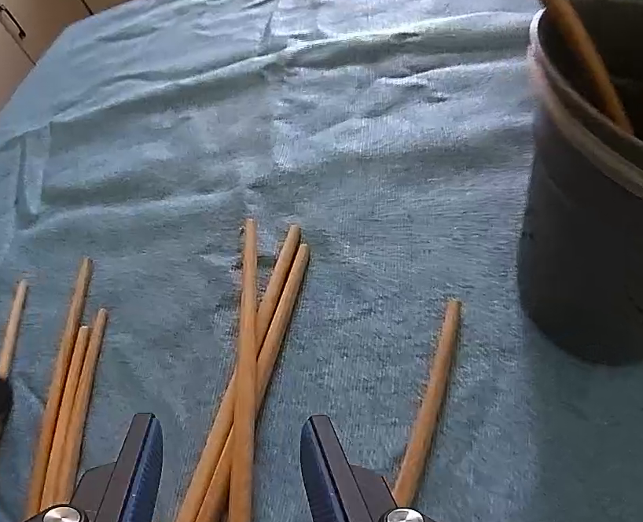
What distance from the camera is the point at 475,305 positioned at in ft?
0.59

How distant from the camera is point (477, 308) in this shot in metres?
0.18

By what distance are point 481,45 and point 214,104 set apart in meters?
0.17

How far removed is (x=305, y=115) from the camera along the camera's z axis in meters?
0.26

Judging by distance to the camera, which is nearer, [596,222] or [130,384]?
[596,222]

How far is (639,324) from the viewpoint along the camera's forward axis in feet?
0.42

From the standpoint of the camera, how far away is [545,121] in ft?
0.37

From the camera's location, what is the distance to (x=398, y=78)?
263mm

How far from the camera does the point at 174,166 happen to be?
0.26 metres

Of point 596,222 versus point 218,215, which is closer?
point 596,222

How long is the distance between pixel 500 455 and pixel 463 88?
0.613 ft

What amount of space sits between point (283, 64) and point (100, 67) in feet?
0.63

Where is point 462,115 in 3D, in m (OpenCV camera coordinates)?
(0.075, -0.075, 0.234)

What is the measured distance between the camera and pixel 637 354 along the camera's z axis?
0.473 feet

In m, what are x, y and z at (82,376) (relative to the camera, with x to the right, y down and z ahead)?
(-0.106, 0.052, 0.192)

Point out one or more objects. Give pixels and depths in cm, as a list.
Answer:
- cup (638, 229): 9.8 cm

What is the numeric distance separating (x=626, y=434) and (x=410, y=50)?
0.23 m

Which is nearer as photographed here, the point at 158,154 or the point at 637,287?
the point at 637,287
